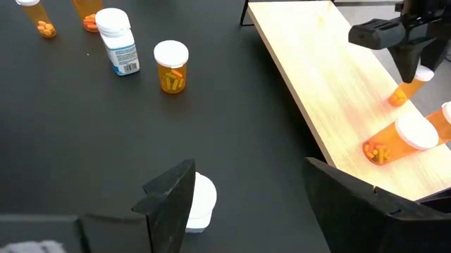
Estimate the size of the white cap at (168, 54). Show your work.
Real span ≈ 4.4 cm
Endpoints: (154, 54), (188, 54)
Span in the image = 188 - 154 = 34 px
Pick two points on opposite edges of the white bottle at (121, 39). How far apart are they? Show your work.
Real span ≈ 3.6 cm
Endpoints: (105, 44), (132, 36)
Span in the image = sqrt((132 - 105)^2 + (44 - 36)^2) = 28 px
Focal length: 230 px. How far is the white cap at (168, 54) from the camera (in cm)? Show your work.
Distance = focal length * real span / span in the image = 230 * 4.4 / 34 = 29.8 cm
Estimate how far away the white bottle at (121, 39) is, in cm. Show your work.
Distance = focal length * real span / span in the image = 230 * 3.6 / 28 = 29.6 cm
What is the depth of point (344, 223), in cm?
7.4
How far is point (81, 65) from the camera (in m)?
0.349
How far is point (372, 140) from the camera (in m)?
0.297
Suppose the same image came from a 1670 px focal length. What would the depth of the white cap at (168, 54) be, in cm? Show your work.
Distance = focal length * real span / span in the image = 1670 * 4.4 / 34 = 216.1 cm
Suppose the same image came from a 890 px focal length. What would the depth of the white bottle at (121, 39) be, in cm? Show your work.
Distance = focal length * real span / span in the image = 890 * 3.6 / 28 = 114.4 cm
